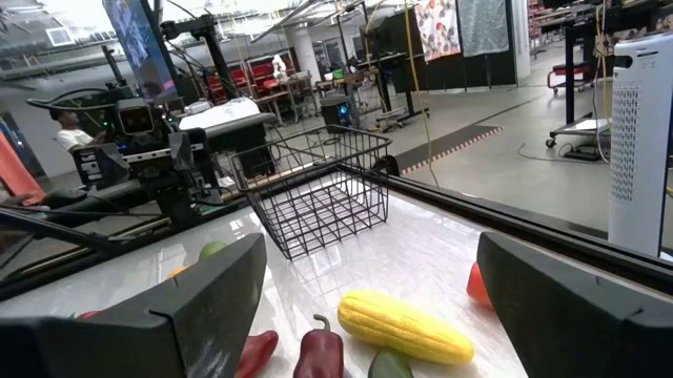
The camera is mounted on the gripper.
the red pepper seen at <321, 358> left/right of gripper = left
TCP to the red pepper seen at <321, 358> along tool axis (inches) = 4
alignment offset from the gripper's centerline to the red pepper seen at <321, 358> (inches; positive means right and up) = (-1, -6)
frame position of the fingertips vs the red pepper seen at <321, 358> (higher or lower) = higher
